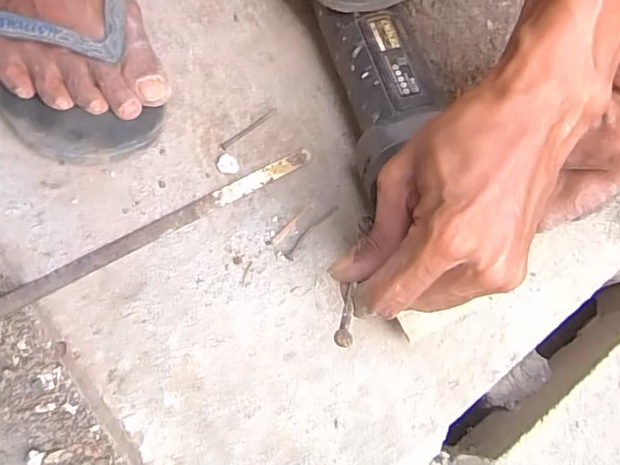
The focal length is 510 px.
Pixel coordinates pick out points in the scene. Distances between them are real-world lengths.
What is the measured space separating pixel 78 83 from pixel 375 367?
276mm

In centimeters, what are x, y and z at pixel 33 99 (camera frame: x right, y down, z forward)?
(-19.3, -9.3, 35.6)

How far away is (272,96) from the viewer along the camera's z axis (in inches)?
15.18

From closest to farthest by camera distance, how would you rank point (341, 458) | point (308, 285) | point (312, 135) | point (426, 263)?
point (426, 263) < point (341, 458) < point (308, 285) < point (312, 135)

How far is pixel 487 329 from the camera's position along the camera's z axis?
34.0cm

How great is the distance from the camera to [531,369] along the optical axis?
377 millimetres

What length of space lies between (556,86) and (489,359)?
0.613 ft

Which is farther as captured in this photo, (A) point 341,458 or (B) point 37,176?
(B) point 37,176

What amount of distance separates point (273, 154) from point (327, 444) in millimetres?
200

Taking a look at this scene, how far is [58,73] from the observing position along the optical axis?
1.146ft

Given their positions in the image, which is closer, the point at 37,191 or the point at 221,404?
the point at 221,404

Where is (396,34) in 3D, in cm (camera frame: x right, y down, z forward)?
(5.7, -13.2, 33.7)

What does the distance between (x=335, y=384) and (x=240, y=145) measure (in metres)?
0.181

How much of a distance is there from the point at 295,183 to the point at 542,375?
0.759ft

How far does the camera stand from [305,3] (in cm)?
40.9

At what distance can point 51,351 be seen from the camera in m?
0.329

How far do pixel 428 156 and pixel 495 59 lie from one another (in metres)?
0.227

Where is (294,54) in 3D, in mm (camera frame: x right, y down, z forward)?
(-12, -139, 397)

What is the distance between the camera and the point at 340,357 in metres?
0.328

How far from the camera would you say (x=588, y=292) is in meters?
0.352

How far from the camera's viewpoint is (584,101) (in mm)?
223

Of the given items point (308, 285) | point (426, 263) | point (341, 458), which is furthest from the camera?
point (308, 285)

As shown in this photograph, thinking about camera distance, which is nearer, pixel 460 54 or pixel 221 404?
pixel 221 404
